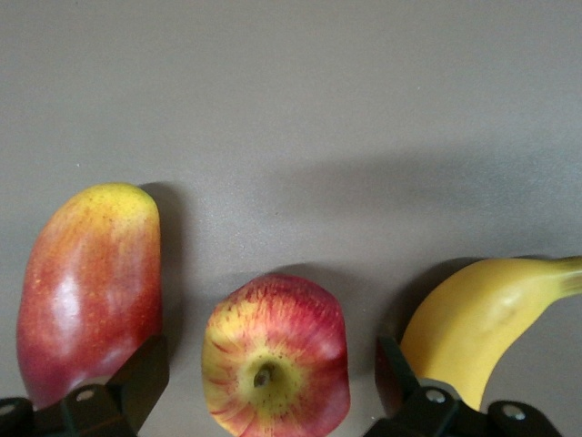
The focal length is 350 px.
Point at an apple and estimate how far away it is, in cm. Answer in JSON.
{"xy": [275, 356], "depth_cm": 13.9}
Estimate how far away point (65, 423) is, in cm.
9.5
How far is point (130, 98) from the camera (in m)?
0.205
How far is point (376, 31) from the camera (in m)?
0.189
